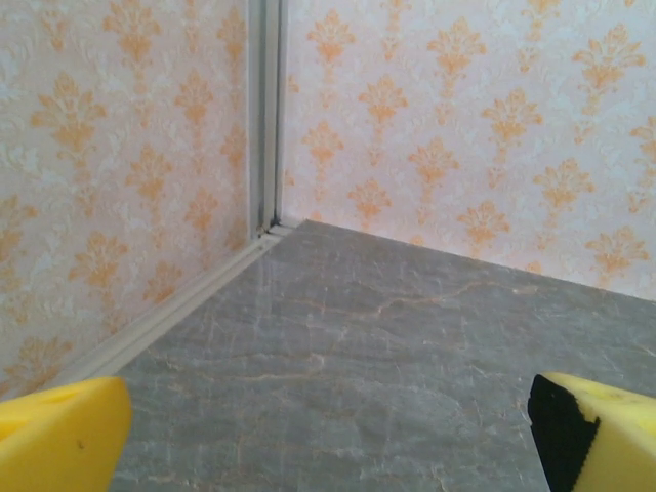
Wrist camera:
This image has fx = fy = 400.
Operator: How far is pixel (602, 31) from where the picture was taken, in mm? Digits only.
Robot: 377
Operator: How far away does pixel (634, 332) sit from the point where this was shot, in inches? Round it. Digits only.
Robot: 14
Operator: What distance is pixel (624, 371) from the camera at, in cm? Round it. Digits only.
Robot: 32
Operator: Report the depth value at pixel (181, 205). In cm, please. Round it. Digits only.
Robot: 43
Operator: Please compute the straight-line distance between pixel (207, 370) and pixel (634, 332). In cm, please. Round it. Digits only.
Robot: 38
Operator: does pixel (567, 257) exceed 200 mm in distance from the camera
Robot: yes
